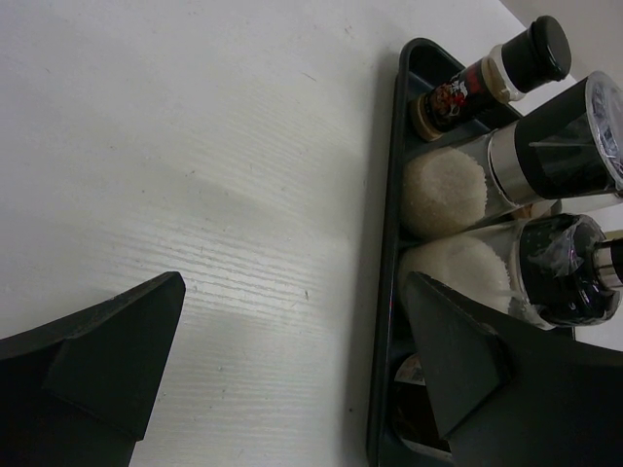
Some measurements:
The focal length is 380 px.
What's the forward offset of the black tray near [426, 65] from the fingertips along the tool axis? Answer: 237 mm.
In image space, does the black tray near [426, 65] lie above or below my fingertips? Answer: Above.
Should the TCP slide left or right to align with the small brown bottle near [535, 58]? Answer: Right.
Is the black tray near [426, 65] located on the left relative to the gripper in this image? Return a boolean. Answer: False
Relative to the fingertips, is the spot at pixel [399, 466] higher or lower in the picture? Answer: Lower.
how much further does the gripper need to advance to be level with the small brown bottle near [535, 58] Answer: 152 mm.
